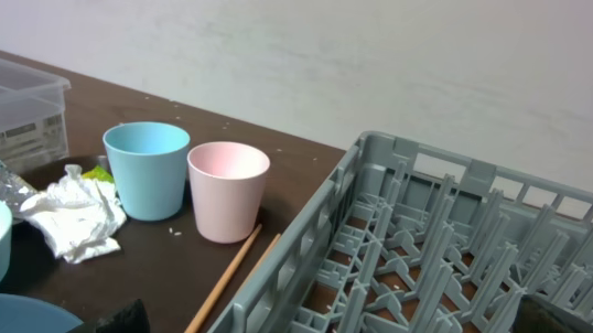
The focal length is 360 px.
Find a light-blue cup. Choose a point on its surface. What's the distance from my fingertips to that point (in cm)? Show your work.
Where the fingertips would meet: pixel (332, 328), depth ≈ 9.5 cm
Light-blue cup: pixel (146, 144), depth ≈ 37.1 cm
Ahead = object depth - fingertip depth = 37.1 - 9.5 = 27.6 cm
Right of the fingertips ≈ -19.5 cm
Down from the fingertips ≈ -8.9 cm
Distance = √(ahead² + right² + down²) = √(27.6² + (-19.5)² + (-8.9)²) = 34.9 cm
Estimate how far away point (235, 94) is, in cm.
64.3
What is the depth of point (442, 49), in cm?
52.2
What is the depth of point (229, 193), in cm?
31.8
